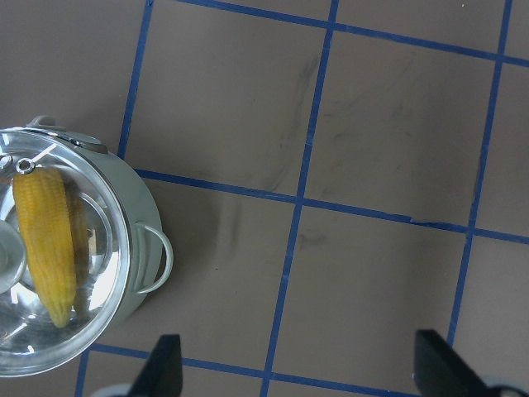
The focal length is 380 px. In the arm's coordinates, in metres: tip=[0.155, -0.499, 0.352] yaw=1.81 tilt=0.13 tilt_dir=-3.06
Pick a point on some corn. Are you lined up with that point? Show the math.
Corn: pixel (45, 239)
Where the gripper would land: (271, 251)
Error right in the picture ≈ -0.246 m
Error up in the picture ≈ 0.028 m
Picture right, in the arm's axes = (cos(yaw), sin(yaw)) = (cos(1.81), sin(1.81)) = (-0.237, 0.972)
Picture up, in the arm's axes = (-sin(yaw), cos(yaw)) = (-0.972, -0.237)
Move = error right · picture right + error up · picture up = -0.246 · (-0.237, 0.972) + 0.028 · (-0.972, -0.237) = (0.031, -0.246) m
Target = tip + move = (0.155, -0.499) + (0.031, -0.246) = (0.186, -0.745) m
Length of the move = √(0.031² + (-0.246)²) = 0.248 m
Lined up (within 0.02 m)? 0.248 ≥ 0.02, so no
